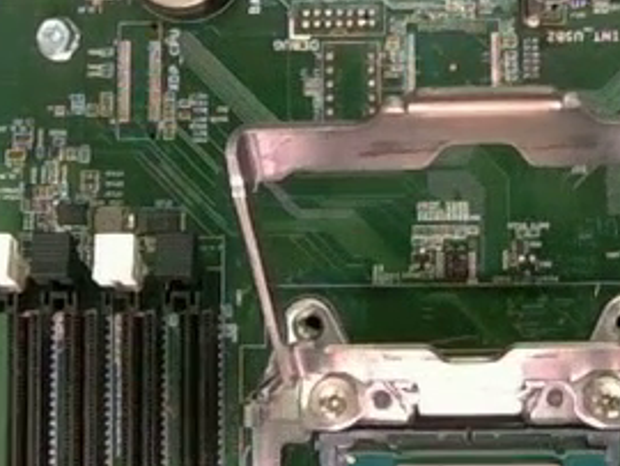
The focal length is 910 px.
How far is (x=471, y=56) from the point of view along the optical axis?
0.525 ft

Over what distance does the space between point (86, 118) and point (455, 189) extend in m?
0.068

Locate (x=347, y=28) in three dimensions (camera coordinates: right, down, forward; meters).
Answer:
(0.007, -0.037, 0.163)

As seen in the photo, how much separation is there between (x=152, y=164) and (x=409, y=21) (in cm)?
5.3

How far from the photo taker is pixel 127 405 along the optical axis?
16.5 centimetres

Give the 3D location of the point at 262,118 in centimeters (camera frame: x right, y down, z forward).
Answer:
(-0.8, -2.1, 16.4)

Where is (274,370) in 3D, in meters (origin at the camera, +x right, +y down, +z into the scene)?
(-0.006, 0.024, 0.162)

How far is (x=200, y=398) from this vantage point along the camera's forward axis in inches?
6.46

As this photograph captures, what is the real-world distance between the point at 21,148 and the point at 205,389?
5.5 cm

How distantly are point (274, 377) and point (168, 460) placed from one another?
24 millimetres

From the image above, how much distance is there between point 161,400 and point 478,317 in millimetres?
57

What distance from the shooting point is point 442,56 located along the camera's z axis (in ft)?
0.527

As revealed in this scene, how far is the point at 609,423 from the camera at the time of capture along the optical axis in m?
0.151

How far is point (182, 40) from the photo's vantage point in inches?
6.56

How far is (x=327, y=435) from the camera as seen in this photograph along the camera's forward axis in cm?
15.9

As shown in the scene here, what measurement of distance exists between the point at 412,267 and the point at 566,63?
0.150 feet

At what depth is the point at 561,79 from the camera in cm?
15.8

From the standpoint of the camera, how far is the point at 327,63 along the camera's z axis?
0.536 feet
